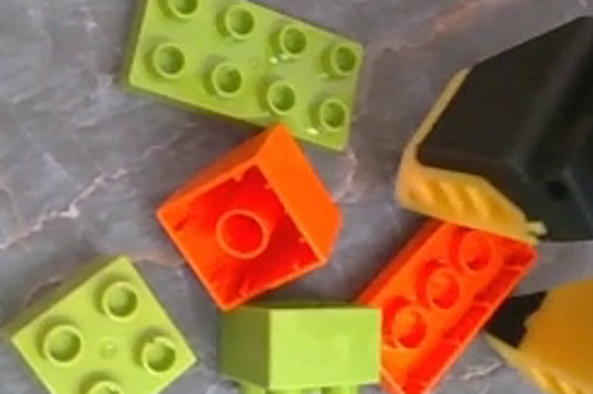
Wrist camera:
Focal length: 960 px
Toward the orange lego located at [256, 222] in the image: is the long lime green brick located at [207, 49] moved up or down?
down
If the gripper fingers can only open to 0.02 meters, is the long lime green brick located at [207, 49] too wide to fit between them? (Y/N)
Y.
Check this for me: is the orange lego located at [256, 222] wider than 0.02 meters? (Y/N)
Y.
